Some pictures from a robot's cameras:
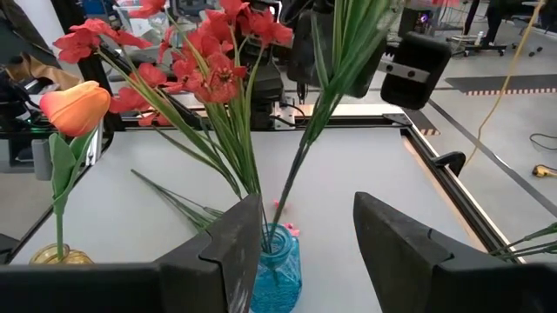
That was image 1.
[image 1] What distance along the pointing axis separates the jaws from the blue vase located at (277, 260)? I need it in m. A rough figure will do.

0.14

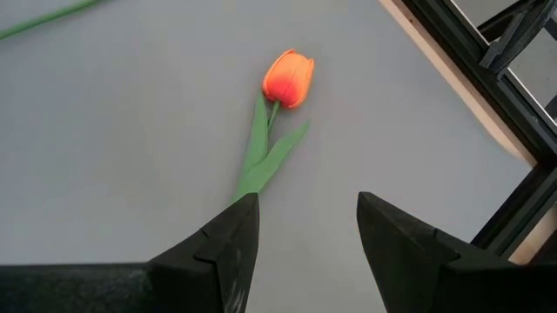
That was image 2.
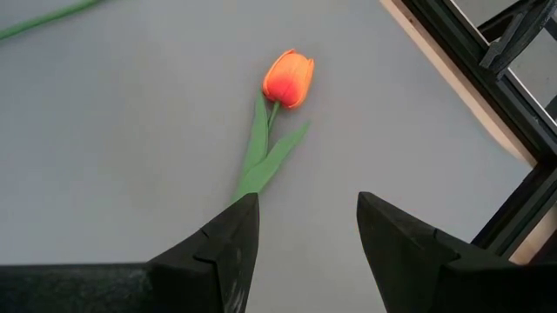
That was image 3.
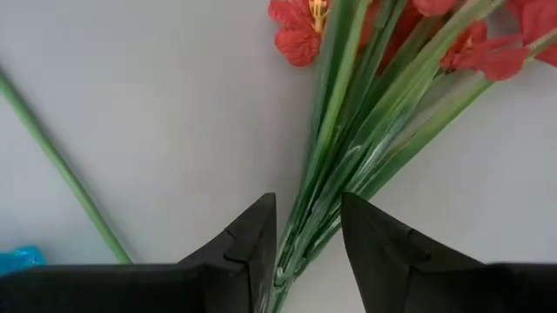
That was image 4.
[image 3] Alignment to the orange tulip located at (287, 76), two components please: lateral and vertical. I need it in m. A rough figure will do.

0.01 left, then 0.04 up

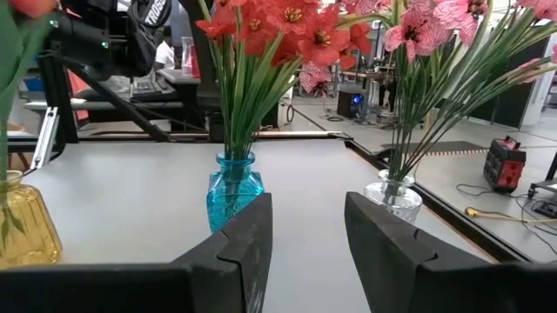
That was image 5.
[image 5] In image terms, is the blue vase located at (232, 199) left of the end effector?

yes

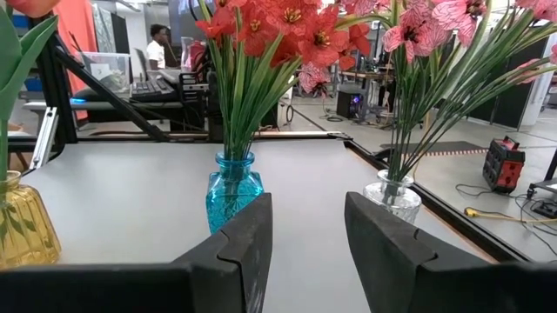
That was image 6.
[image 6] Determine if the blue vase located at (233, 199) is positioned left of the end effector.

yes

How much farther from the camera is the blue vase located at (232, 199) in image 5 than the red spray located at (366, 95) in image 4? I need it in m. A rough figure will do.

0.21

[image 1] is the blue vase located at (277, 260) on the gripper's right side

no

